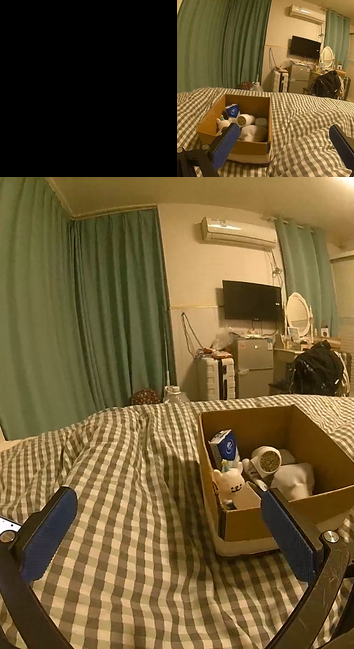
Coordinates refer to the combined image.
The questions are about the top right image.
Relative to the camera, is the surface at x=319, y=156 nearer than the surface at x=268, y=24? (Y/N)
Y.

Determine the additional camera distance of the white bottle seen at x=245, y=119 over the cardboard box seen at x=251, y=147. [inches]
4.8

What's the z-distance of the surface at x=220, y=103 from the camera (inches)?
14.6

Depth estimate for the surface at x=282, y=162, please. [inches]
8.4

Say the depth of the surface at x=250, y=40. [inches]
89.8

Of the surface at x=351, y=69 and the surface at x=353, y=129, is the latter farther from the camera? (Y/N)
N.

